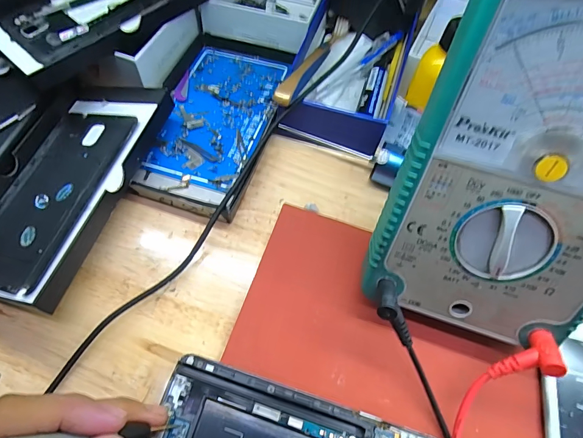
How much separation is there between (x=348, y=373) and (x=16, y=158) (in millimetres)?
280

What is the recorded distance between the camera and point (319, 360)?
0.219m

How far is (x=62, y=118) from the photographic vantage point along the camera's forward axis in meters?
0.294

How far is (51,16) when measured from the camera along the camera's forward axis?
28.6 centimetres

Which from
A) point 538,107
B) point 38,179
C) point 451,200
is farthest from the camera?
point 38,179

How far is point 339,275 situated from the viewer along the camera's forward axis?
247 mm

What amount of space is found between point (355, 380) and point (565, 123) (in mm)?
159

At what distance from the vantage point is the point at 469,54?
15.4 centimetres

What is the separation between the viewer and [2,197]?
10.16 inches

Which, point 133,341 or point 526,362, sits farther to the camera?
point 133,341

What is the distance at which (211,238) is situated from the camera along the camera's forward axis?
0.852 ft

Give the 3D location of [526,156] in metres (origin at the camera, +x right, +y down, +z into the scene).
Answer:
(0.100, -0.027, 0.171)

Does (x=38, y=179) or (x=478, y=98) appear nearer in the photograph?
(x=478, y=98)

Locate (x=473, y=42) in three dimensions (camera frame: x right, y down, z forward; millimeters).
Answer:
(69, -68, 152)

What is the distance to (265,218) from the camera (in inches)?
10.69

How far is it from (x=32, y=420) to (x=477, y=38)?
0.226 metres

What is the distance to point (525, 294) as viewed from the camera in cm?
19.7

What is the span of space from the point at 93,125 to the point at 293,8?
0.241 meters

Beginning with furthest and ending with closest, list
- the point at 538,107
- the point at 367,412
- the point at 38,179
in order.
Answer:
the point at 38,179
the point at 367,412
the point at 538,107

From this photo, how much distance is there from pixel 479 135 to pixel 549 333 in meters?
0.110

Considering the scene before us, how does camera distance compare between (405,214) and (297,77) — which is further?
(297,77)

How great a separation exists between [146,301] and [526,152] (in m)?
0.217

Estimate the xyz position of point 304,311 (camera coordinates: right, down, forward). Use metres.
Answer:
(0.007, 0.057, 0.233)
